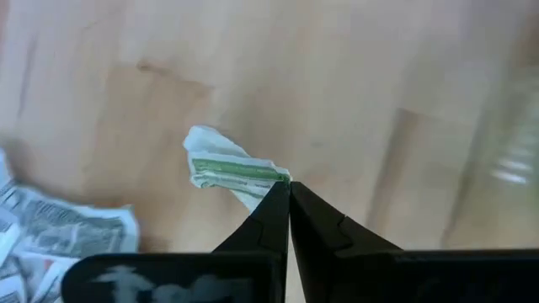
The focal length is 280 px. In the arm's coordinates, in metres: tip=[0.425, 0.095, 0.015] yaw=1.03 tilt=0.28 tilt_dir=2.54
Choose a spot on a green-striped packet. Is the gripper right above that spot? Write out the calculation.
Green-striped packet: pixel (228, 172)
Spot straight below the gripper: (289, 185)
Offset right in the picture ≈ -0.028 m
Offset up in the picture ≈ 0.008 m
Picture right, in the arm's axes = (cos(yaw), sin(yaw)) = (cos(1.03), sin(1.03)) = (0.515, 0.857)
Picture up, in the arm's axes = (-sin(yaw), cos(yaw)) = (-0.857, 0.515)
Move = offset right · picture right + offset up · picture up = -0.028 · (0.515, 0.857) + 0.008 · (-0.857, 0.515) = (-0.021, -0.020) m
Target = tip + move = (0.425, 0.095) + (-0.021, -0.020) = (0.404, 0.075) m
Length of the move = √((-0.021)² + (-0.020)²) = 0.029 m
Lined up (within 0.02 m)? 0.029 ≥ 0.02, so no
